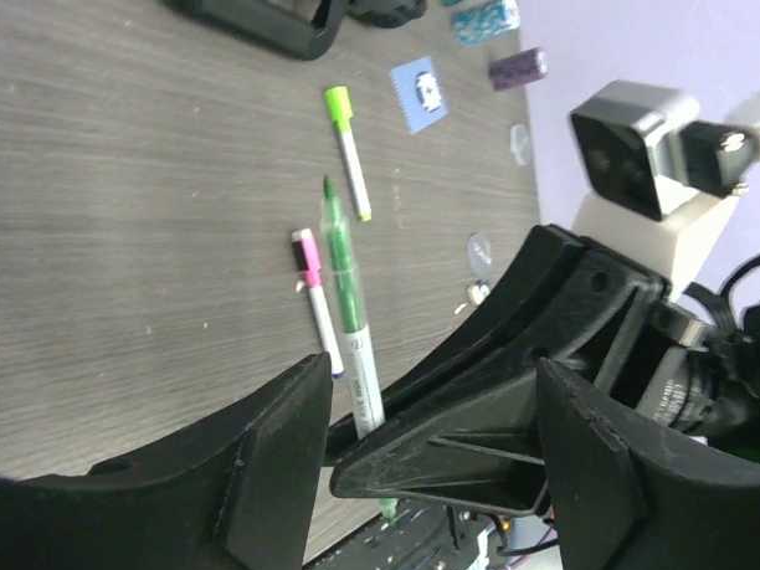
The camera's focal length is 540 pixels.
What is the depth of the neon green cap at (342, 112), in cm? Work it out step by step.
True span ≈ 3.5 cm
Endpoints: (335, 87), (347, 131)
Span in the image = √((347 − 335)² + (131 − 87)²) = 46 px
Depth = focal length × true span ÷ span in the image = 540 × 3.5 ÷ 46 = 41.1 cm
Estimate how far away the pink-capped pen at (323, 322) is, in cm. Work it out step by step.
True span ≈ 11.2 cm
Endpoints: (300, 229), (337, 378)
Span in the image = √((337 − 300)² + (378 − 229)²) = 154 px
Depth = focal length × true span ÷ span in the image = 540 × 11.2 ÷ 154 = 39.3 cm
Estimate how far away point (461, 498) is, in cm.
19.3
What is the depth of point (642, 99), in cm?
18.1
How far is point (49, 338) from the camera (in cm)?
24.7
